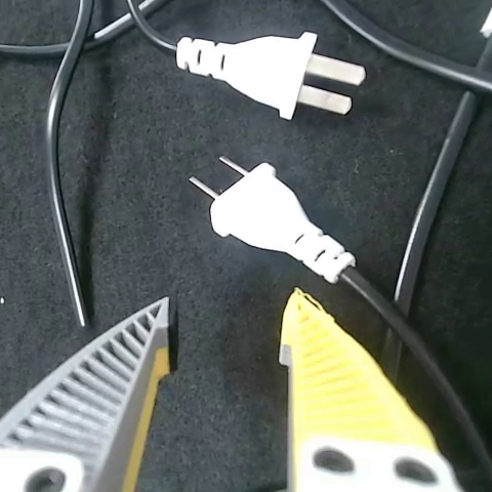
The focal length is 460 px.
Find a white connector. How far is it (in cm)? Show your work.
Position in the image: (267, 69)
Endpoints: (269, 36), (272, 107)
Size in the image = √((272 - 269)² + (107 - 36)²) = 71 px
Physical size ≈ 2.0 cm
Distance = focal length × physical size / size in the image = 460 × 2.0 / 71 = 13.0 cm
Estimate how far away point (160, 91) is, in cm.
16.6
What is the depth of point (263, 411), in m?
0.139
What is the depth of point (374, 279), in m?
0.132
